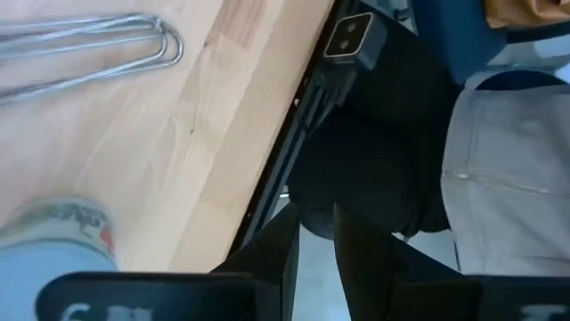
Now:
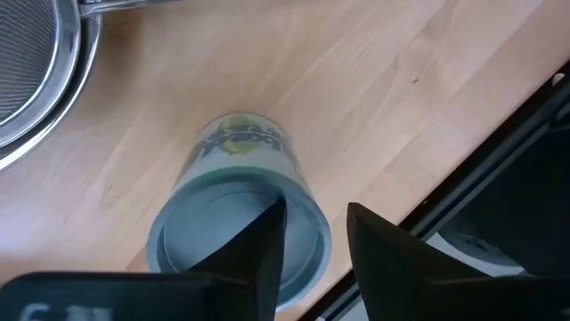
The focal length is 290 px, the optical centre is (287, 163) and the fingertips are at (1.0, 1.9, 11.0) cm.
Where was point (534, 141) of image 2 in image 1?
[301, 143]
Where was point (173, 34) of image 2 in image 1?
out of view
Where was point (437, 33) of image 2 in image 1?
[194, 95]
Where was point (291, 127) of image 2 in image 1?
[99, 194]
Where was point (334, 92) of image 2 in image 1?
[127, 157]
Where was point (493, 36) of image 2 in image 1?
[236, 87]
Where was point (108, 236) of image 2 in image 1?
out of view
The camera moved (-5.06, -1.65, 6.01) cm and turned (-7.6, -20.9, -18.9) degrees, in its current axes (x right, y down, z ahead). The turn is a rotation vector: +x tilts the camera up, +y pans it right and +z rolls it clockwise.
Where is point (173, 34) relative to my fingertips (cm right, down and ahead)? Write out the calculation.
Same point in image 1: out of view, so can't triangulate
Depth by eye ~ 14.1 cm
Right of the camera = (x - centre x) * depth / focal length = (173 - 287) * 14.1 / 290 = -5.5 cm
Down from the camera = (y - centre y) * depth / focal length = (34 - 163) * 14.1 / 290 = -6.3 cm
From the fingertips = (right, down, depth) - fingertips = (-5.5, -6.3, 14.1) - (1.0, 1.9, 11.0) = (-6.5, -8.2, 3.1) cm
Between the fingers? no
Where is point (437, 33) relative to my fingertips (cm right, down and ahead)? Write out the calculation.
Same point in image 1: (194, 95)
Lens distortion: small
With the camera's turn undone = (194, 95) rotated by (7.6, 20.9, 18.9) degrees = (333, 46)
Parallax in x = 333 - 437 = -104 px
Pixels from centre = 333 - 287 = 46 px
Depth = (focal length * move right - pixels from centre * move ahead) / parallax = (290 * (-5.06) - 46 * 6.01) / (-104) = (-1467.4 - 276.46) / (-104) = -1743.86 / (-104) = 16.8 cm
Right of the camera ~ 8.8 cm
Down from the camera ~ -7.7 cm
From the fingertips = (right, down, depth) - fingertips = (8.8, -7.7, 16.8) - (1.0, 1.9, 11.0) = (7.8, -9.6, 5.8) cm
Between the fingers? no
